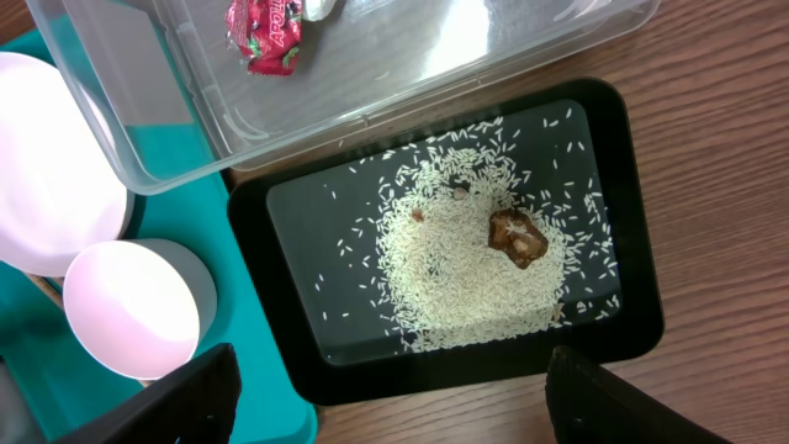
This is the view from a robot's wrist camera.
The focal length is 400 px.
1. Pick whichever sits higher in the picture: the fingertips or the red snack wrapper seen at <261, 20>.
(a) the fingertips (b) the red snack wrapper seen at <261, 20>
(b)
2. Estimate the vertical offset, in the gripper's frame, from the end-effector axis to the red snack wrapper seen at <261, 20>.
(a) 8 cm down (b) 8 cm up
(b)
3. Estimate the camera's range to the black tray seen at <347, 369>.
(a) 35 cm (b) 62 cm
(a)
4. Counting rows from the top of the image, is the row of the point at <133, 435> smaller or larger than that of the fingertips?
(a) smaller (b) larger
(b)
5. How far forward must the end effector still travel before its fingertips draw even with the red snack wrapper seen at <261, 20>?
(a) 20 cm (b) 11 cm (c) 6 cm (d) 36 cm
(a)
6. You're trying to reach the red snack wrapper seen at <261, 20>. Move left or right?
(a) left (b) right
(a)
